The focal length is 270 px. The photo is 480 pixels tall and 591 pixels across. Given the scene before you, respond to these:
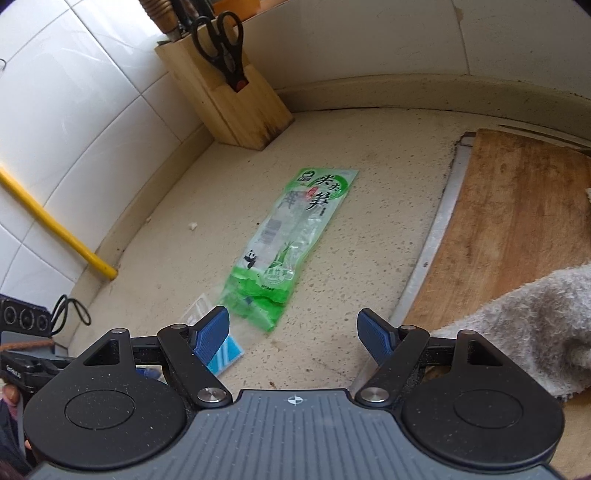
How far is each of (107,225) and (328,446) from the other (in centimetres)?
49.3

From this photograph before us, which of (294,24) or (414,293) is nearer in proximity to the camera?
(414,293)

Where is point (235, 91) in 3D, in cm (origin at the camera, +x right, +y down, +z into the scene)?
(-8.1, -21.2, 30.9)

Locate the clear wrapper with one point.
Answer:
(222,351)

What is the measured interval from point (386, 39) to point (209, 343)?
1.037ft

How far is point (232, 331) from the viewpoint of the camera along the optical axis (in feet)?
0.697

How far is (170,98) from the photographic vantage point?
40.3 cm

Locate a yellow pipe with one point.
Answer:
[55, 229]

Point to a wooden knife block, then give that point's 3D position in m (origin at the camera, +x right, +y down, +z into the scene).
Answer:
(225, 96), at (-0.093, -0.204, 0.308)

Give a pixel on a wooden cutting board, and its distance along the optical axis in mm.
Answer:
(517,222), 125 mm

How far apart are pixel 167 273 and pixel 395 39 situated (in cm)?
37.2

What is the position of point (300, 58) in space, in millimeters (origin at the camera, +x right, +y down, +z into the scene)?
(4, -263, 304)

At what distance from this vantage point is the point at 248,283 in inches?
9.06

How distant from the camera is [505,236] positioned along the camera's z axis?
0.126 metres

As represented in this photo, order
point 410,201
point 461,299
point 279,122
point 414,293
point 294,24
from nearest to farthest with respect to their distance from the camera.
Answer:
point 461,299
point 414,293
point 410,201
point 294,24
point 279,122

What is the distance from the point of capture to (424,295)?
0.137 metres

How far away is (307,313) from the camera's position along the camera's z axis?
7.56 inches

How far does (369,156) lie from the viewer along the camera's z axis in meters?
0.255

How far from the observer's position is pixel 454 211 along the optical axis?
0.154 m

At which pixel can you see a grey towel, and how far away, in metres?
(525,325), 0.087 metres

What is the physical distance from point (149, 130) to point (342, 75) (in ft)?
1.094
